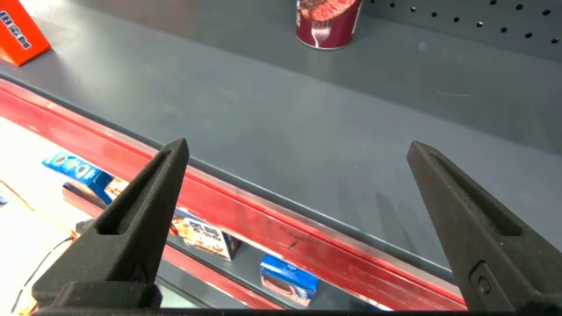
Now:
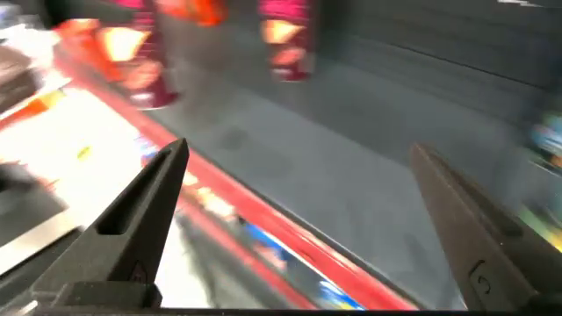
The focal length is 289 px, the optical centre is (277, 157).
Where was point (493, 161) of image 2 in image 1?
out of view
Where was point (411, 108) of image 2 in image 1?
[491, 73]
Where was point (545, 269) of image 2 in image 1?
on the gripper
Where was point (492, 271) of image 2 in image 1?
on the gripper
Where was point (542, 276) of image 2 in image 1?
on the gripper
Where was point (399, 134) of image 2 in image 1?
[498, 106]
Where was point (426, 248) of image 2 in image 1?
out of view
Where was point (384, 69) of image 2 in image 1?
[433, 31]
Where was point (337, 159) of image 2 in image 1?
[444, 148]
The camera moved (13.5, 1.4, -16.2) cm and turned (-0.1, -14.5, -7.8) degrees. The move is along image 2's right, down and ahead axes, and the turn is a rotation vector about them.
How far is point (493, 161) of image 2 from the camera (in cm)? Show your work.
In image 1: out of view, so can't triangulate
Depth ≈ 35.2 cm
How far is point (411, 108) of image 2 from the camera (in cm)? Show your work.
In image 1: (491, 73)
Lens distortion: small
Without the rotation = (491, 73) rotated by (0.1, 14.5, 7.8) degrees = (648, 93)
Parallax in x = 648 - 411 = 237 px
Pixels from centre = 648 - 277 = 371 px
Depth = (focal length * move right - pixels from centre * move ahead) / parallax = (289 * 13.5 - 371 * (-16.2)) / 237 = (3901.5 - (-6010.2)) / 237 = 9911.7 / 237 = 41.8 cm
